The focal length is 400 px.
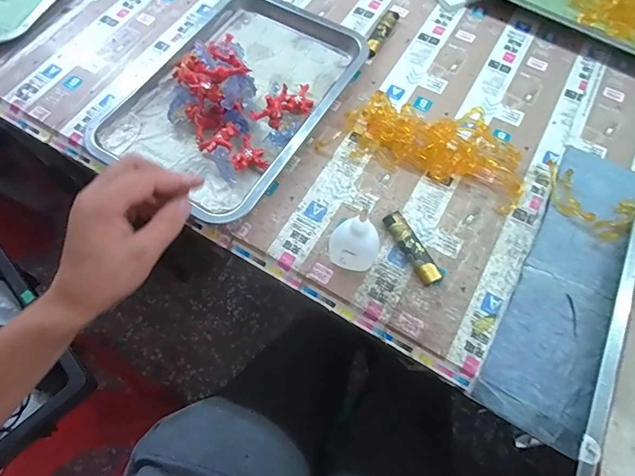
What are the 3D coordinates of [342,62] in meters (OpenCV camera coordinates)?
(0.031, -0.218, 0.491)

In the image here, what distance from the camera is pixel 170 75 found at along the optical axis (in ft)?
1.517

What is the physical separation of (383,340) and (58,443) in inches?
21.71

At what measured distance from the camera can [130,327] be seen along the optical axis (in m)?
1.042

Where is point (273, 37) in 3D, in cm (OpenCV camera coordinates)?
(-5.8, -25.9, 50.4)

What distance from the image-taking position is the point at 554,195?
1.378ft

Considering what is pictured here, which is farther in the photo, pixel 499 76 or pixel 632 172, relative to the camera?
pixel 499 76

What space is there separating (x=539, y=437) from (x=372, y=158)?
11.67 inches

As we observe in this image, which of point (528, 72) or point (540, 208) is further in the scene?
point (528, 72)

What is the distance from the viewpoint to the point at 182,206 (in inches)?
12.14

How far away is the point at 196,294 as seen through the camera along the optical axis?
1085 millimetres

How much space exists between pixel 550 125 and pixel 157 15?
1.678 ft

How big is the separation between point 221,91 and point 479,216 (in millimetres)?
298

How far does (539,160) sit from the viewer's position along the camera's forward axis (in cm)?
44.1

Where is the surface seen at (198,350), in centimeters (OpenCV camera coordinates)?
(-31.4, 29.4, 102.9)

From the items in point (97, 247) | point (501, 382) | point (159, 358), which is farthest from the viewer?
point (159, 358)

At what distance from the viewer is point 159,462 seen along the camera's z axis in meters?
0.437

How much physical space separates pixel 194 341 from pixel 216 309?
9.9 centimetres

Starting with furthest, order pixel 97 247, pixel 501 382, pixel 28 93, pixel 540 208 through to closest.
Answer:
1. pixel 28 93
2. pixel 540 208
3. pixel 501 382
4. pixel 97 247

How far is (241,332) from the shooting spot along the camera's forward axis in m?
1.052

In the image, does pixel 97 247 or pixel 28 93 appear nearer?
pixel 97 247

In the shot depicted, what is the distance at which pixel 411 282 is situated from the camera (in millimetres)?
382

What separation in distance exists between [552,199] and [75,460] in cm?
109.4
